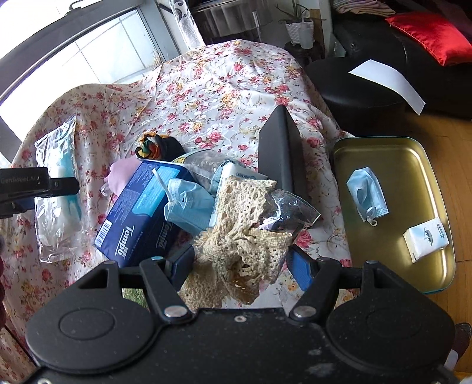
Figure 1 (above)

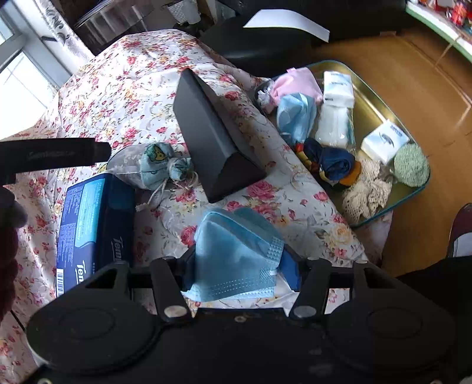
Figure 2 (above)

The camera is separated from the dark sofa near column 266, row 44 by 18.8 inches.
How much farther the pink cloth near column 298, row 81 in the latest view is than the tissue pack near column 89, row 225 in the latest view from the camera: 5.1 inches.
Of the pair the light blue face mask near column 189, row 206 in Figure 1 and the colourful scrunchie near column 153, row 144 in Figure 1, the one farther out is the colourful scrunchie.
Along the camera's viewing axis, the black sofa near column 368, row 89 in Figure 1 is 19.5 inches out.
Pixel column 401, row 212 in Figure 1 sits 11.8 inches from the camera.
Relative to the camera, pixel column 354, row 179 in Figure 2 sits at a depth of 10.0 inches.
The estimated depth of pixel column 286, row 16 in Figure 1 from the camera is 30.0 inches.
